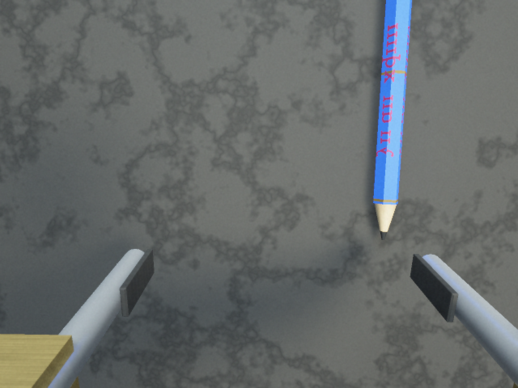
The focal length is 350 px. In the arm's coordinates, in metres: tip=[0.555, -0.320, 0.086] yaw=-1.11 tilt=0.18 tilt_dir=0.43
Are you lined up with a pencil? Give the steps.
Pencil: at (391, 110)
Spot straight below the gripper: (277, 241)
Gap right in the picture ≈ 0.047 m
Gap up in the picture ≈ 0.061 m
Picture right, in the arm's axes = (cos(yaw), sin(yaw)) = (cos(-1.11), sin(-1.11)) = (0.445, -0.896)
Picture up, in the arm's axes = (-sin(yaw), cos(yaw)) = (0.896, 0.445)
Move = gap right * picture right + gap up * picture up = 0.047 * (0.445, -0.896) + 0.061 * (0.896, 0.445) = (0.076, -0.015) m
Goal = tip + move = (0.555, -0.320) + (0.076, -0.015) = (0.631, -0.335) m
Distance to move = sqrt(0.076^2 + (-0.015)^2) = 0.077 m
Lined up (within 0.02 m)? 0.077 >= 0.02, so no
